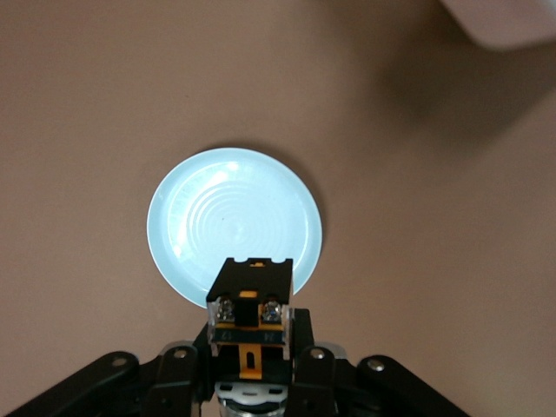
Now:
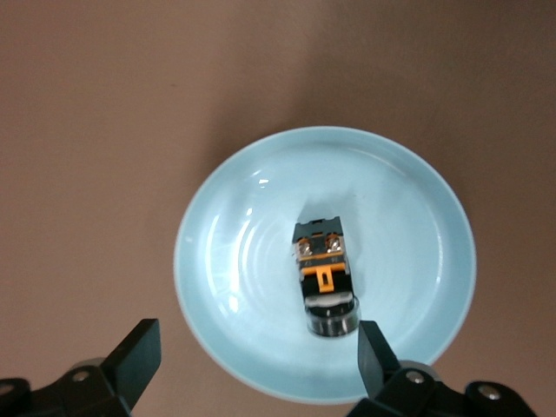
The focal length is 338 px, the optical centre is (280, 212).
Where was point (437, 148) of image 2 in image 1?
[322, 187]
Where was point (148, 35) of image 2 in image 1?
[182, 62]
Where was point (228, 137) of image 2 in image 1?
[208, 138]
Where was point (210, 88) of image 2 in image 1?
[207, 106]
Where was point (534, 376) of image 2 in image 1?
[336, 334]
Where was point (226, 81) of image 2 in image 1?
[218, 106]
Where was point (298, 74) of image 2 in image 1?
[260, 118]
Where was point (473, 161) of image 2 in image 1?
[338, 201]
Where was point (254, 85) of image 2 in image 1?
[233, 115]
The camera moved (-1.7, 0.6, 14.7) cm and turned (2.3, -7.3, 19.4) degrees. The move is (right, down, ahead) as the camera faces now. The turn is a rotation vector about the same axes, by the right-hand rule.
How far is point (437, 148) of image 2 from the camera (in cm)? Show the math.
Same point in image 1: (322, 187)
Lens distortion: small
With the camera's turn undone = (322, 187) rotated by (-2.3, 7.3, -19.4) degrees = (357, 180)
Disparity in x = 357 - 437 = -80 px
Pixels from centre = 357 - 280 = 77 px
Depth = (focal length * move right - pixels from centre * move ahead) / disparity = (338 * (-1.7) - 77 * 14.7) / (-80) = (-574.6 - 1131.9) / (-80) = -1706.5 / (-80) = 21.3 cm
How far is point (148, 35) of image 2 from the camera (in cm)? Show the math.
Same point in image 1: (182, 62)
Lens distortion: small
With the camera's turn undone = (182, 62) rotated by (-2.3, 7.3, -19.4) degrees = (188, 114)
Disparity in y = 114 - 35 = 79 px
Pixels from centre = 114 - 212 = -98 px
Depth = (focal length * move down - pixels from centre * move ahead) / disparity = (338 * 0.6 - (-98) * 14.7) / 79 = (202.8 - (-1440.6)) / 79 = 1643.4 / 79 = 20.8 cm
